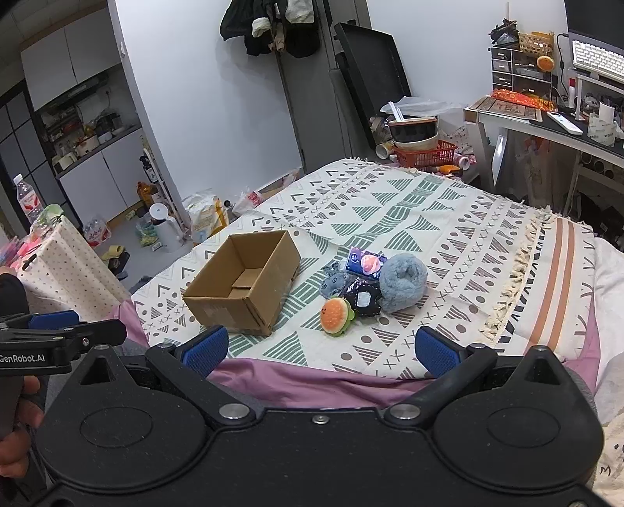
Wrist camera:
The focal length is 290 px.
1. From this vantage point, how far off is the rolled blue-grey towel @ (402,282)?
44.2 cm
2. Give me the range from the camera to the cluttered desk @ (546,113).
54.5 cm
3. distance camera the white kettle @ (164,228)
155.6 cm
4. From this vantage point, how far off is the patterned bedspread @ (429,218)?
63.5 cm
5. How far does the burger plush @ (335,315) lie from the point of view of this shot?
44.6 cm
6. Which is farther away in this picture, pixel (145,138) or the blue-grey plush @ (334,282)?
Pixel (145,138)
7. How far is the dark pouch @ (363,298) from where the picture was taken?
45.4 cm
